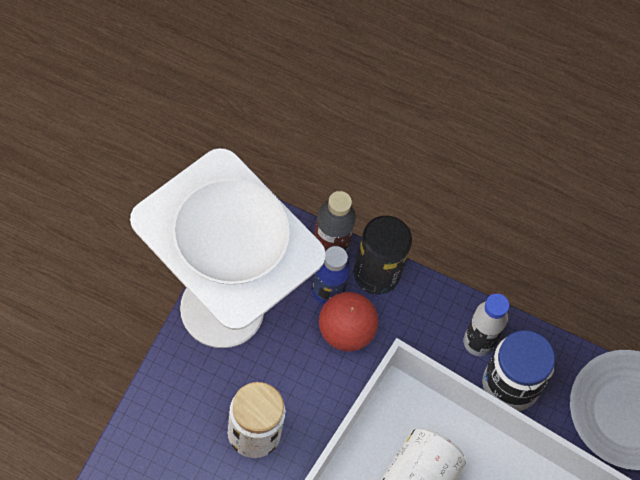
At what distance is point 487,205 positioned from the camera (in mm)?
3059

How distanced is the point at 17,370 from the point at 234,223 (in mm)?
1065

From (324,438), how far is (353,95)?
123.1cm

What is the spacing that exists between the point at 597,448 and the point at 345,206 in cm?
46.5

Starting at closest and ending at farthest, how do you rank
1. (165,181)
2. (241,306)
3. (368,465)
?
1. (241,306)
2. (368,465)
3. (165,181)

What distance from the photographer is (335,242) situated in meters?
2.087

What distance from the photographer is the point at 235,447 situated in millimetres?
2009

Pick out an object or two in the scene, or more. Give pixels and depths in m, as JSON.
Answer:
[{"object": "bottle", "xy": [335, 222], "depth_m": 2.049}]

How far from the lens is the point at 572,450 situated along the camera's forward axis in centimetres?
198.7

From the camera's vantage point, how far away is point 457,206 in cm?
305.2

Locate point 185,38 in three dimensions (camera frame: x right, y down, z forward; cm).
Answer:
(-27.6, -41.3, 316.2)

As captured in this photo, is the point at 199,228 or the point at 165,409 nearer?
the point at 199,228

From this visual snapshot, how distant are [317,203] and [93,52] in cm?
55.8

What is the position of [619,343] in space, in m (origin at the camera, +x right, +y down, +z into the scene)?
(0.574, 0.198, 2.956)

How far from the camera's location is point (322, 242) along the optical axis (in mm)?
2100

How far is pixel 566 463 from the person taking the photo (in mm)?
2030

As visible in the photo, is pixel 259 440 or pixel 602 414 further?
pixel 602 414

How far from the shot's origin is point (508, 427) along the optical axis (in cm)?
204.1
